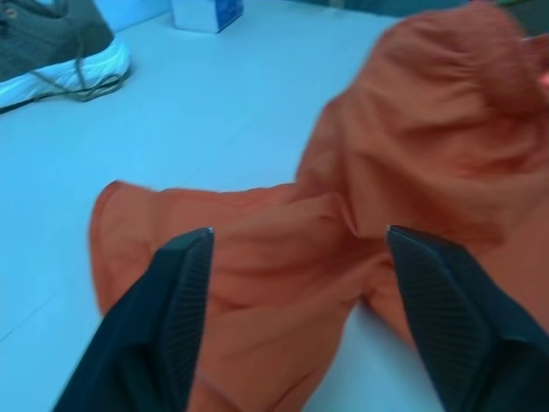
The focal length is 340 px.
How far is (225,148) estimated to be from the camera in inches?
14.61

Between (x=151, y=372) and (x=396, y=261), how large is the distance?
0.071m

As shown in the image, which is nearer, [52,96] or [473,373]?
[473,373]

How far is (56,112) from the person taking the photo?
0.429 m

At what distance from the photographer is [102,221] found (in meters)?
0.266

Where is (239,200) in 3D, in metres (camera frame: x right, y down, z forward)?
(-0.031, -0.007, 0.293)

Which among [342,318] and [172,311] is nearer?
[172,311]

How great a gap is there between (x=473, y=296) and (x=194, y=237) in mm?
68

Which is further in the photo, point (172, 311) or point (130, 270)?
point (130, 270)

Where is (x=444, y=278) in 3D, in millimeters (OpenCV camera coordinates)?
(36, 15, 72)

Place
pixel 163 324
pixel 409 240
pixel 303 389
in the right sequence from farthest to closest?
1. pixel 303 389
2. pixel 409 240
3. pixel 163 324

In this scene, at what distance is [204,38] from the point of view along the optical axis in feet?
2.038

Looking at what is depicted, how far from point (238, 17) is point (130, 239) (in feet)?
2.028

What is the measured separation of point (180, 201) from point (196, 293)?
0.698 feet

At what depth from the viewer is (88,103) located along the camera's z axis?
448 mm

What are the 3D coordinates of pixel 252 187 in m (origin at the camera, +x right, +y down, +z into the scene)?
(-0.022, -0.020, 0.324)

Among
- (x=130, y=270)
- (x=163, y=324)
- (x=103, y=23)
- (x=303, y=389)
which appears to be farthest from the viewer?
(x=103, y=23)

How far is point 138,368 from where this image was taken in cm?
6.1

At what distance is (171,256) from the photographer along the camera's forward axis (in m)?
0.080

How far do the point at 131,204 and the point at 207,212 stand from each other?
0.063 metres

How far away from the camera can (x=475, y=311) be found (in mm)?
64

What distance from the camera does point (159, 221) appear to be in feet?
0.871
